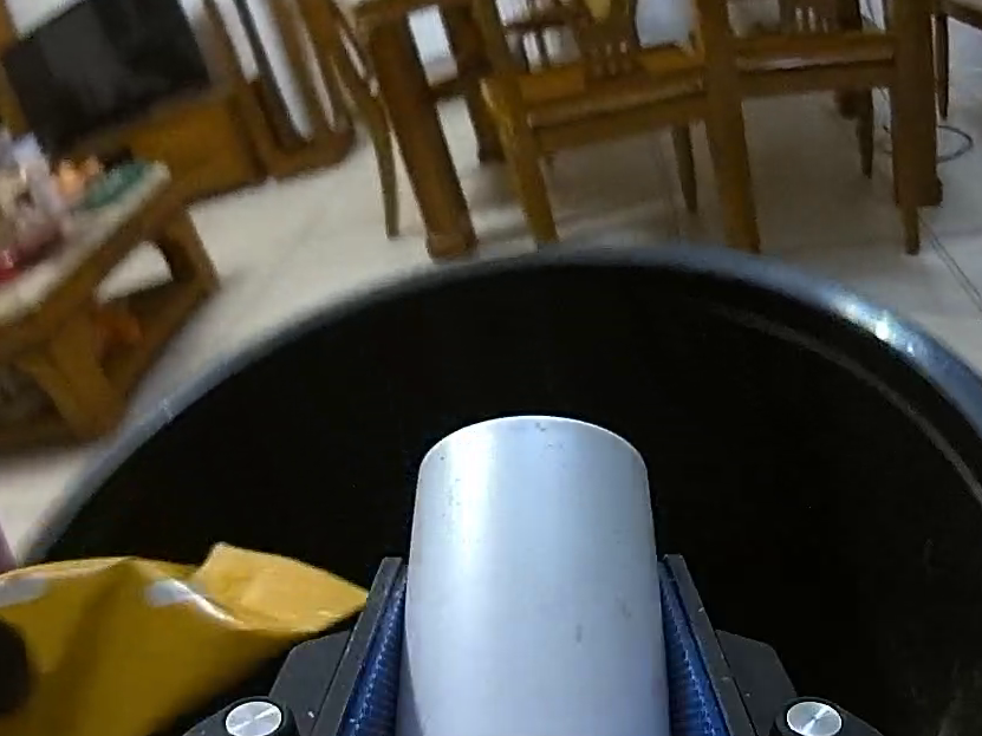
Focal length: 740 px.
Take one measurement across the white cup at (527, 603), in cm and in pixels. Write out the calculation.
Real size: about 3.5 cm
Opposite edges: (407, 603), (659, 603)
Apparent size = 659 - 407 = 252 px
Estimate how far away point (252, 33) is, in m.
2.894
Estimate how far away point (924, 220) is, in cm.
163.4
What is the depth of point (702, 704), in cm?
8.2
